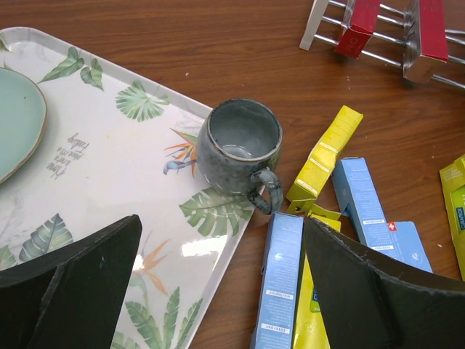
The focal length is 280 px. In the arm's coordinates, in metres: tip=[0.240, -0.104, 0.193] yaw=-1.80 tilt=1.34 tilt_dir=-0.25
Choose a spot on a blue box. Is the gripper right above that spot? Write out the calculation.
Blue box: at (281, 265)
Going straight down, the gripper lands at: (211, 277)
Error right in the image ≈ 0.070 m
Error up in the image ≈ 0.008 m
Image right, in the arm's axes = (cos(yaw), sin(yaw)) = (cos(-1.80), sin(-1.80)) = (-0.227, -0.974)
Image up, in the arm's axes = (-sin(yaw), cos(yaw)) = (0.974, -0.227)
Move = error right × image right + error up × image up = 0.070 × (-0.227, -0.974) + 0.008 × (0.974, -0.227) = (-0.008, -0.070) m
Target = tip + move = (0.240, -0.104) + (-0.008, -0.070) = (0.232, -0.174) m
Distance to move = √((-0.008)² + (-0.070)²) = 0.070 m
Lined up (within 0.02 m)? 0.070 ≥ 0.02, so no
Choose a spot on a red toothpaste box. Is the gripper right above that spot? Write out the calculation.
Red toothpaste box: at (360, 16)
Going straight down, the gripper lands at: (211, 277)
Error right in the image ≈ 0.213 m
Error up in the image ≈ 0.375 m
Image right, in the arm's axes = (cos(yaw), sin(yaw)) = (cos(-1.80), sin(-1.80)) = (-0.227, -0.974)
Image up, in the arm's axes = (-sin(yaw), cos(yaw)) = (0.974, -0.227)
Move = error right × image right + error up × image up = 0.213 × (-0.227, -0.974) + 0.375 × (0.974, -0.227) = (0.317, -0.293) m
Target = tip + move = (0.240, -0.104) + (0.317, -0.293) = (0.557, -0.397) m
Distance to move = √(0.317² + (-0.293)²) = 0.432 m
Lined up (within 0.02 m)? 0.432 ≥ 0.02, so no
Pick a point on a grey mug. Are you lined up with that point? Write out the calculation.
Grey mug: at (240, 139)
Going straight down, the gripper lands at: (211, 277)
Error right in the image ≈ 0.030 m
Error up in the image ≈ 0.164 m
Image right, in the arm's axes = (cos(yaw), sin(yaw)) = (cos(-1.80), sin(-1.80)) = (-0.227, -0.974)
Image up, in the arm's axes = (-sin(yaw), cos(yaw)) = (0.974, -0.227)
Move = error right × image right + error up × image up = 0.030 × (-0.227, -0.974) + 0.164 × (0.974, -0.227) = (0.153, -0.066) m
Target = tip + move = (0.240, -0.104) + (0.153, -0.066) = (0.393, -0.170) m
Distance to move = √(0.153² + (-0.066)²) = 0.167 m
Lined up (within 0.02 m)? 0.167 ≥ 0.02, so no
